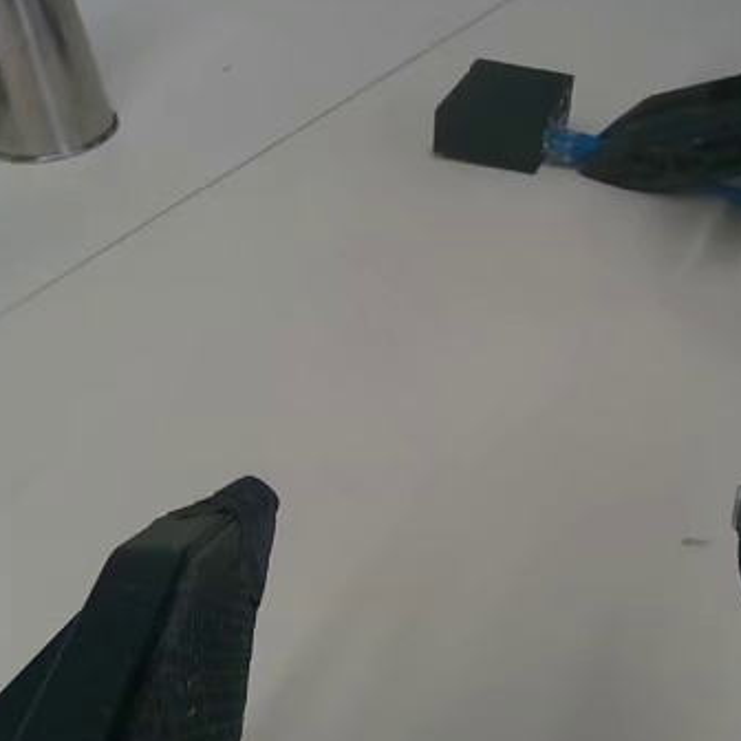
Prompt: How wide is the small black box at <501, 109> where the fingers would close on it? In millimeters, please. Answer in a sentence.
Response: The small black box at <501, 109> has a width of 51 millimeters.

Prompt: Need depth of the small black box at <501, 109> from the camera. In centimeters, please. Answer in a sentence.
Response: From where the picture was taken, the small black box at <501, 109> is about 35.6 centimeters away.

